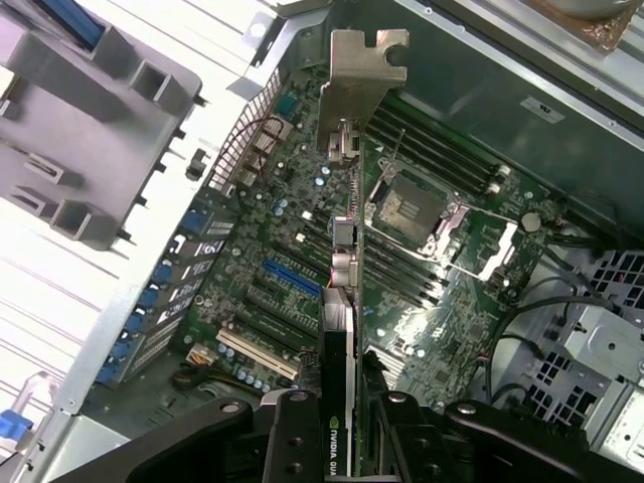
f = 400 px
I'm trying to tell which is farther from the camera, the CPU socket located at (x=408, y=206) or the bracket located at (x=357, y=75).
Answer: The CPU socket
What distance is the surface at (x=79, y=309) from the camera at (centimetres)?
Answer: 41 centimetres
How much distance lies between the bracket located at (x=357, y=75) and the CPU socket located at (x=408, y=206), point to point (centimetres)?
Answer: 29 centimetres
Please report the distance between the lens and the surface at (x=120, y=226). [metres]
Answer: 0.41 metres
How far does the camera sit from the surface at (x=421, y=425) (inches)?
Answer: 4 inches
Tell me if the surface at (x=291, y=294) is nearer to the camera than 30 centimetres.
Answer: No
